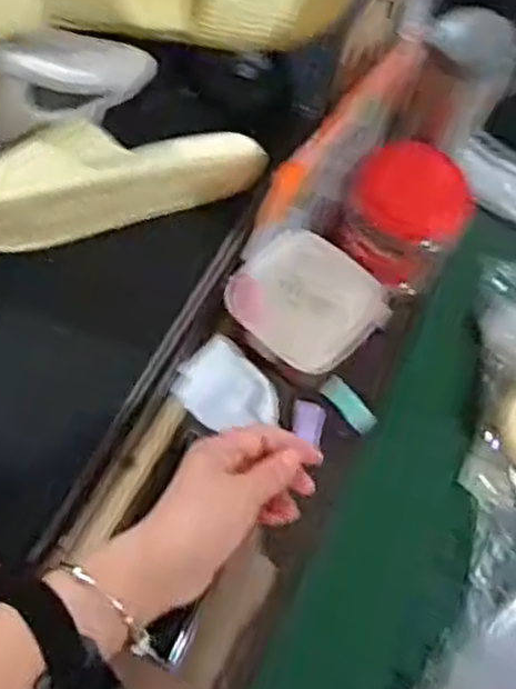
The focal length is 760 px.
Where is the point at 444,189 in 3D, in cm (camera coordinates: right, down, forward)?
(15.3, -13.5, 65.9)

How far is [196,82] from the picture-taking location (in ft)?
2.38

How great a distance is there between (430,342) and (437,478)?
0.12 metres

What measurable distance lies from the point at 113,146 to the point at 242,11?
18.7 cm

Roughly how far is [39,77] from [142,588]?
1.073 feet

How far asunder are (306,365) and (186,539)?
0.808 feet

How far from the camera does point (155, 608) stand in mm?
432

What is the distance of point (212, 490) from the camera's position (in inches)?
18.08

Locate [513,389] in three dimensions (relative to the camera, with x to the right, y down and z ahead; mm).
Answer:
(208, 30, 693)

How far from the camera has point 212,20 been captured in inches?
24.60

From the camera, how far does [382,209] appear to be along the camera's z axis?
0.69 metres

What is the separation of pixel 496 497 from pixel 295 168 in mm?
317

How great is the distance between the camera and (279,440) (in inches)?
19.67

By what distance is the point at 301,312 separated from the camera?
0.66 metres

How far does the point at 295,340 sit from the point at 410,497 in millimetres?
197

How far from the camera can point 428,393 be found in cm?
76.7

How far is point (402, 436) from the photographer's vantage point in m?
0.77

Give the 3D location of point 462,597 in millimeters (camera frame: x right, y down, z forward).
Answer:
(146, 181, 642)
